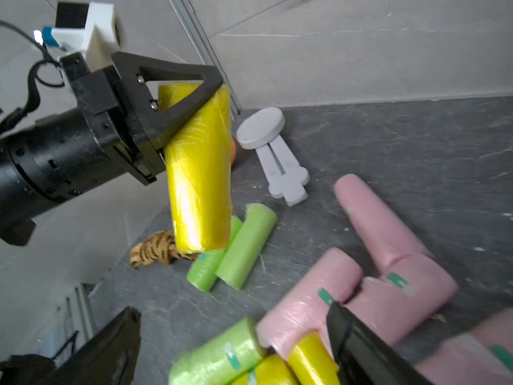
**Question:** Cropping in from just one edge, from which edge, bottom or top, would the pink roll at (330, 282) survive longer than the yellow roll at (197, 151)?
A: top
B: bottom
**Answer:** A: top

**Question:** Suppose something hits the yellow roll at (197, 151) on the side next to the pink roll at (330, 282). Does the yellow roll at (197, 151) move right or left in the image?
A: right
B: left
**Answer:** B: left

**Question:** When the pink roll at (330, 282) is spotted after the yellow roll at (197, 151) during a straight side-to-side glance across the photo, toward which side, left or right, is the glance moving?
A: right
B: left
**Answer:** A: right

